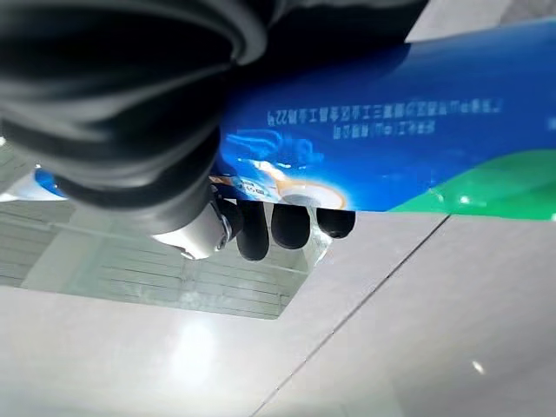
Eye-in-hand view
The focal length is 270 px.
Question: Determine the distance from the surface at (399,67) to the surface at (406,333). Measure in millimetres. No need to be exact. Reply in plain English.
Answer: In the real scene, the surface at (399,67) and the surface at (406,333) are separated by 946 mm, point to point.

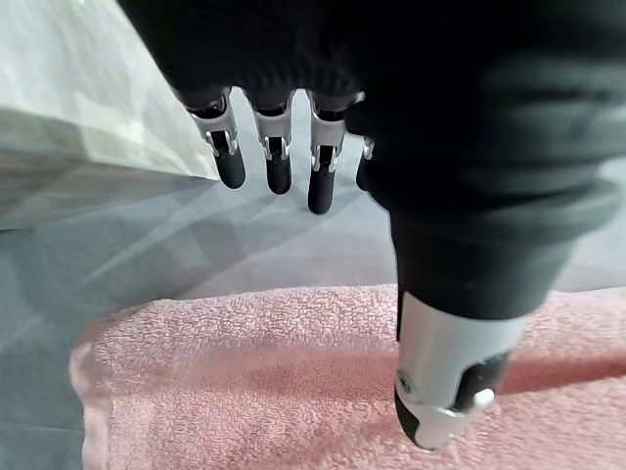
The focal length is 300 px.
Question: Determine the distance from the surface at (41,142) to the surface at (197,47). Measure in millimetres. No need to be exact. Reply in plain English.
Answer: In the real scene, the surface at (41,142) and the surface at (197,47) are separated by 55 mm, point to point.

